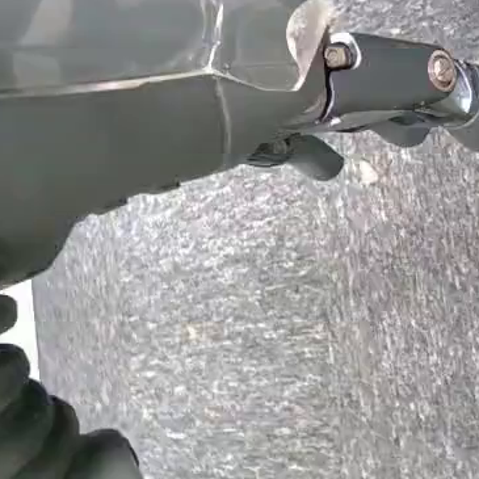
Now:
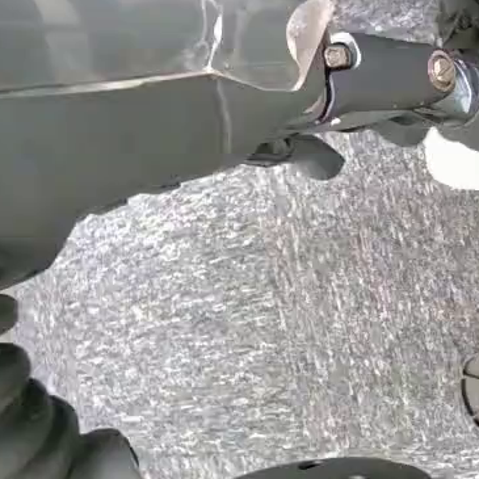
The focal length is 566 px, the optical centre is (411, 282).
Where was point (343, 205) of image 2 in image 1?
[401, 244]
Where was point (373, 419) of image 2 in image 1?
[414, 465]
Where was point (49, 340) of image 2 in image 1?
[107, 350]
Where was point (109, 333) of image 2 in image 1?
[163, 349]
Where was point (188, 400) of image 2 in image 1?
[231, 424]
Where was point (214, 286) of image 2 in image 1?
[267, 313]
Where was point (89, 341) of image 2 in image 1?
[144, 355]
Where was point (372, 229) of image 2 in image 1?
[428, 270]
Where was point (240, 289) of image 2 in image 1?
[292, 318]
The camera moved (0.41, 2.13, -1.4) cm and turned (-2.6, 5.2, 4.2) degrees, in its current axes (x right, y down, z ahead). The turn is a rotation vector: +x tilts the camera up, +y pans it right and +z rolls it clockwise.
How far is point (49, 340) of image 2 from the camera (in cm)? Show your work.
Same point in image 1: (107, 350)
Lens distortion: too large to triangulate
Depth ≈ 110.6 cm
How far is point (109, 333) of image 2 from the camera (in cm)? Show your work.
Same point in image 1: (163, 349)
Lens distortion: small
Corrected for the turn = (163, 349) rotated by (2.6, -5.2, -4.2) degrees = (106, 346)
Disparity in y = 346 - 333 = 13 px
Pixels from centre = 346 - 282 = 64 px
Depth = (focal length × move down - pixels from centre × move ahead) / disparity = (566 × 2.13 - 64 × (-1.4)) / 13 = (1205.58 - (-89.6)) / 13 = 1295.18 / 13 = 99.6 cm
